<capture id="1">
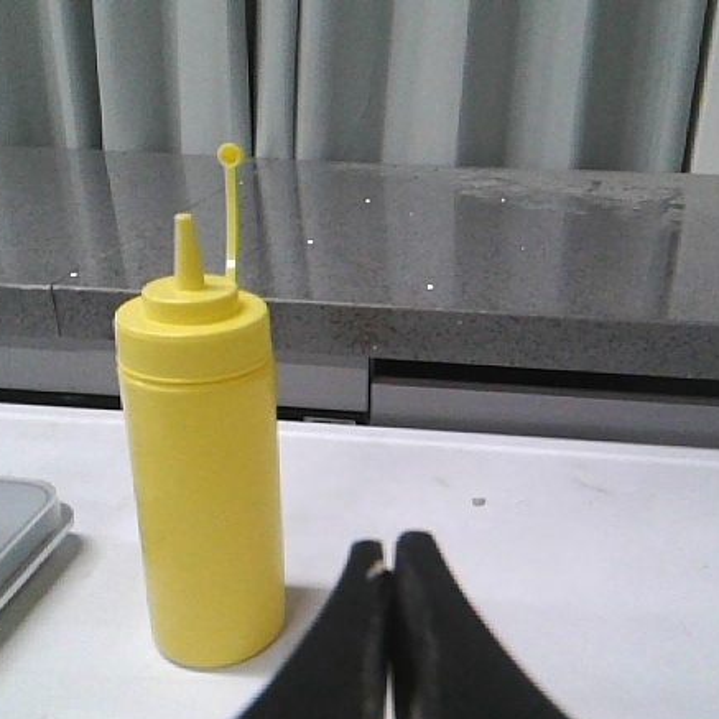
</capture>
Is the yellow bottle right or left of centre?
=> left
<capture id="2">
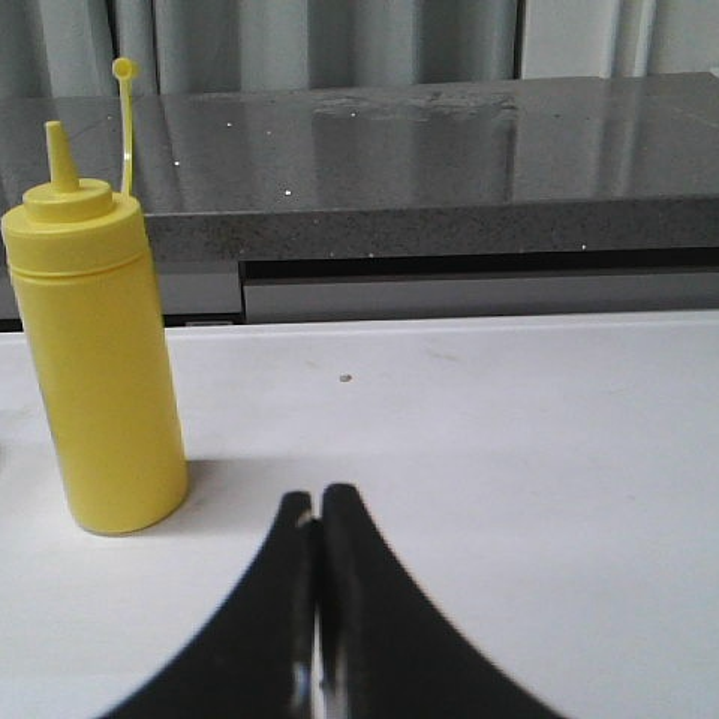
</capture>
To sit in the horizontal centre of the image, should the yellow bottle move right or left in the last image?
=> right
